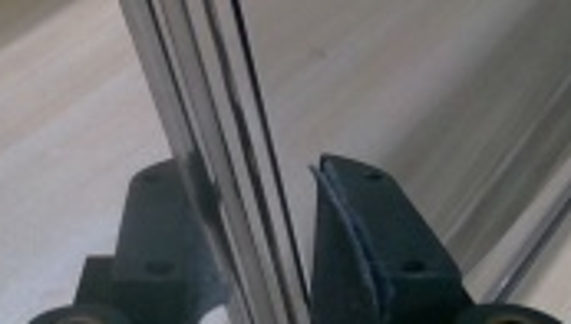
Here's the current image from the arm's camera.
The camera's distance to the point at (x=315, y=24) comes out to 0.27 metres.
The camera is separated from the point at (x=31, y=299) by 0.18 metres.
The point at (x=44, y=127) sits 0.22 metres from the camera.
